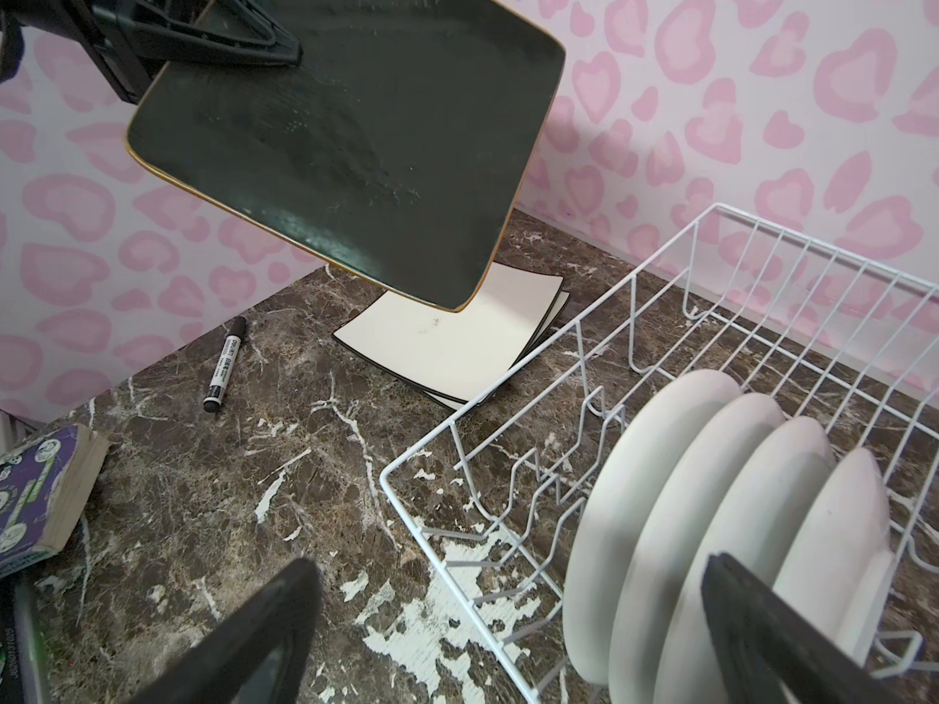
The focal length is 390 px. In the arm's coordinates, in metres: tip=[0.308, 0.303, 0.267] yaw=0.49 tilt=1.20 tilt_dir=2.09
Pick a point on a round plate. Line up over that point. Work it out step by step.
Round plate: at (673, 416)
Where the gripper would land: (533, 681)
Offset right in the image: about 0.082 m
Offset up in the image: about 0.086 m
Image right, in the arm's axes = (cos(yaw), sin(yaw)) = (cos(0.49), sin(0.49)) = (0.882, 0.471)
Image up, in the arm's axes = (-sin(yaw), cos(yaw)) = (-0.471, 0.882)
Move = offset right * image right + offset up * image up = 0.082 * (0.882, 0.471) + 0.086 * (-0.471, 0.882) = (0.032, 0.114) m
New position = tip + move = (0.308, 0.303) + (0.032, 0.114) = (0.340, 0.417) m
Distance to move = sqrt(0.032^2 + 0.114^2) = 0.118 m
Already lined up (within 0.02 m)? 0.118 >= 0.02, so no
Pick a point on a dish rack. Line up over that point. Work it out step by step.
Dish rack: at (493, 529)
Where the gripper would land: (533, 681)
Offset right in the image: about -0.029 m
Offset up in the image: about 0.098 m
Image right, in the arm's axes = (cos(yaw), sin(yaw)) = (cos(0.49), sin(0.49)) = (0.882, 0.471)
Image up, in the arm's axes = (-sin(yaw), cos(yaw)) = (-0.471, 0.882)
Move = offset right * image right + offset up * image up = -0.029 * (0.882, 0.471) + 0.098 * (-0.471, 0.882) = (-0.072, 0.073) m
New position = tip + move = (0.308, 0.303) + (-0.072, 0.073) = (0.236, 0.376) m
Distance to move = sqrt((-0.072)^2 + 0.073^2) = 0.103 m
Already lined up (within 0.02 m)? 0.103 >= 0.02, so no
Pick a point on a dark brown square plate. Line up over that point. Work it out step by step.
Dark brown square plate: at (368, 150)
Where the gripper would land: (533, 681)
Offset right in the image: about -0.083 m
Offset up in the image: about 0.227 m
Image right, in the arm's axes = (cos(yaw), sin(yaw)) = (cos(0.49), sin(0.49)) = (0.882, 0.471)
Image up, in the arm's axes = (-sin(yaw), cos(yaw)) = (-0.471, 0.882)
Move = offset right * image right + offset up * image up = -0.083 * (0.882, 0.471) + 0.227 * (-0.471, 0.882) = (-0.180, 0.161) m
New position = tip + move = (0.308, 0.303) + (-0.180, 0.161) = (0.128, 0.464) m
Distance to move = sqrt((-0.180)^2 + 0.161^2) = 0.241 m
Already lined up (within 0.02 m)? 0.241 >= 0.02, so no
